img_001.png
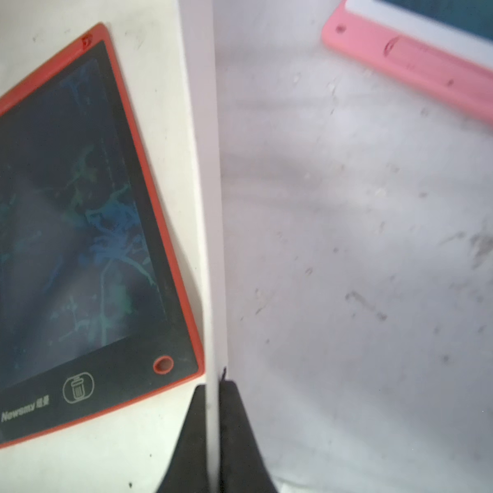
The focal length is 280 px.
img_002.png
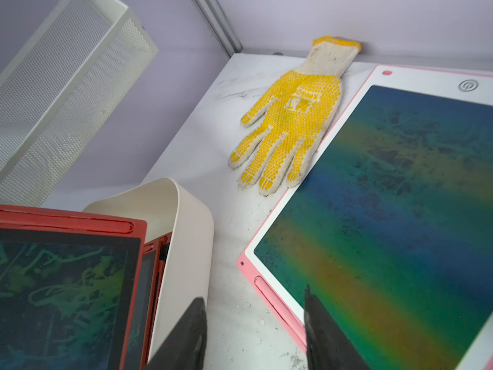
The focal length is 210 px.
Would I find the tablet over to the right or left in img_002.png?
right
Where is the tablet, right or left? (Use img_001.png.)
left
